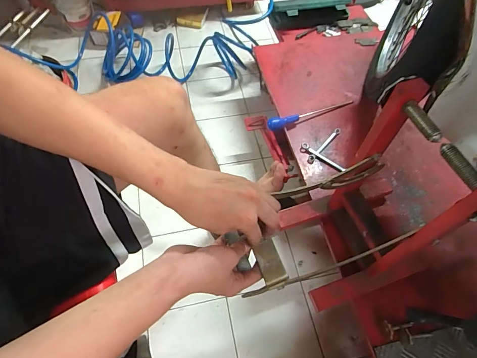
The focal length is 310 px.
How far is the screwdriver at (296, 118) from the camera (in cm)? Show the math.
Edges: (266, 124), (353, 102)
Physical size parallel to the image plane ≈ 24.6 cm
Size in the image = sqrt((353 - 266)^2 + (124 - 102)^2) = 90 px
Distance from the camera = focal length * physical size / size in the image = 310 * 24.6 / 90 = 84.7 cm
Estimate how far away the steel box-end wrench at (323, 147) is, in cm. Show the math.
Edges: (340, 129), (308, 162)
Physical size parallel to the image plane ≈ 12.3 cm
Size in the image = sqrt((340 - 308)^2 + (162 - 129)^2) = 46 px
Distance from the camera = focal length * physical size / size in the image = 310 * 12.3 / 46 = 82.9 cm
